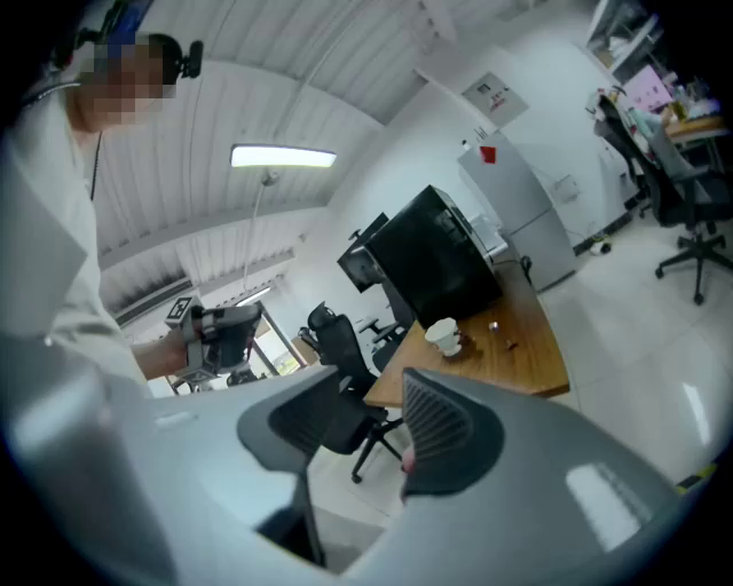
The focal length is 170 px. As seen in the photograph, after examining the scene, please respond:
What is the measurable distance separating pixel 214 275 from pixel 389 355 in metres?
3.39

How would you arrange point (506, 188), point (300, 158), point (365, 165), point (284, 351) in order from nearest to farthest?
point (506, 188) → point (300, 158) → point (365, 165) → point (284, 351)

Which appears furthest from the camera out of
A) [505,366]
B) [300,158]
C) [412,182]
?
[412,182]

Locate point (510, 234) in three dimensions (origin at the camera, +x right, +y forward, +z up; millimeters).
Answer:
(1299, 1285, 480)

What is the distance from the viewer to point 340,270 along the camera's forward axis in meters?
3.40

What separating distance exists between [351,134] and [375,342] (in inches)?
102.04

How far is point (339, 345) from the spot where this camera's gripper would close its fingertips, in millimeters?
1127

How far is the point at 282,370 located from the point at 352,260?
4.06 m

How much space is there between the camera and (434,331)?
1.786 ft

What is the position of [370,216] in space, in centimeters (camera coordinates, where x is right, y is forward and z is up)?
(3.0, 258.5, 108.7)

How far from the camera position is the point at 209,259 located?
2167 millimetres

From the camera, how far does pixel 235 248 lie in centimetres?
247.7

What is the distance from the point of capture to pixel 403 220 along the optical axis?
1.987 ft

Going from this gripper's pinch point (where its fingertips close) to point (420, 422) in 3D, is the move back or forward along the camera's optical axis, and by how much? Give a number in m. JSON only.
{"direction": "back", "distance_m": 0.021}

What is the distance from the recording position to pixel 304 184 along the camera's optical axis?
2387 mm

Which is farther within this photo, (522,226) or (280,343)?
(280,343)

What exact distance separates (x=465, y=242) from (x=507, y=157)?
1.37m

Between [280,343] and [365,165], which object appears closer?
[365,165]

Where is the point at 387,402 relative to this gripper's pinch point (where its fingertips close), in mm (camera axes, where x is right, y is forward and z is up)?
(67, 376, -315)

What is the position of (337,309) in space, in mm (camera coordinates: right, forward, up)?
(-726, 3931, -542)

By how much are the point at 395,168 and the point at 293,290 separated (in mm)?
4195

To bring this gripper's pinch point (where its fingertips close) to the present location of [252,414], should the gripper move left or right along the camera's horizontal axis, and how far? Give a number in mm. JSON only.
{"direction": "left", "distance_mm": 36}

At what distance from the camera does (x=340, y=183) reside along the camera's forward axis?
8.754ft

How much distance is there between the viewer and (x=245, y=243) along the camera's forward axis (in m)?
2.56

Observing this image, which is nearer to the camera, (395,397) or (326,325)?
(395,397)

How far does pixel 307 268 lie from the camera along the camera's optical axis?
4.05 m

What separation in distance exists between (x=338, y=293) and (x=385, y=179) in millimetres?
2411
